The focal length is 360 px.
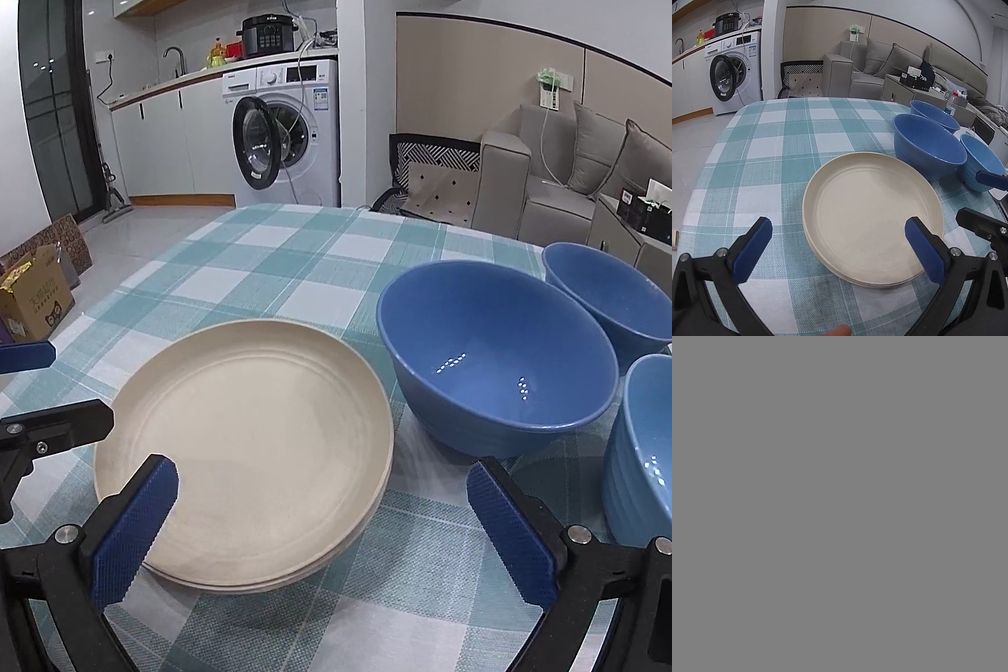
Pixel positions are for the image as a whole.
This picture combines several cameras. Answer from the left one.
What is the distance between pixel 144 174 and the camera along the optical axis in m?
2.123

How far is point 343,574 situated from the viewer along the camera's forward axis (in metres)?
0.168

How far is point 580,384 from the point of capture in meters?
0.199

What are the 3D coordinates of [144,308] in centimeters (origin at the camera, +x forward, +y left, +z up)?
(38.4, 23.1, 3.7)

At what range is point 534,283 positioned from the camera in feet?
0.830

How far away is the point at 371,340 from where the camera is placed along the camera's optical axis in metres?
0.330

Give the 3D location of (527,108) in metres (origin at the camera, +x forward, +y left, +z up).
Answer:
(1.325, -0.971, 1.167)

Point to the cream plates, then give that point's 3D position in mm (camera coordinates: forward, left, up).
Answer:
(248, 452), at (226, 60, -79)

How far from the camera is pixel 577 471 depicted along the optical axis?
208 millimetres

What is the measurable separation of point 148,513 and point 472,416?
140mm

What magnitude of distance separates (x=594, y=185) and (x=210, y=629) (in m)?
1.892

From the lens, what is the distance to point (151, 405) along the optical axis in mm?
249

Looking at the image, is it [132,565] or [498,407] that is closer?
[132,565]

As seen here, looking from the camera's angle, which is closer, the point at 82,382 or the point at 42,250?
the point at 82,382

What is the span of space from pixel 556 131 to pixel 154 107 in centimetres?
233.7

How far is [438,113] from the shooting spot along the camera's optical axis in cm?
164.0

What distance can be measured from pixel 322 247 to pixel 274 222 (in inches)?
5.31

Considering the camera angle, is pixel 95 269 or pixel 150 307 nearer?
pixel 150 307
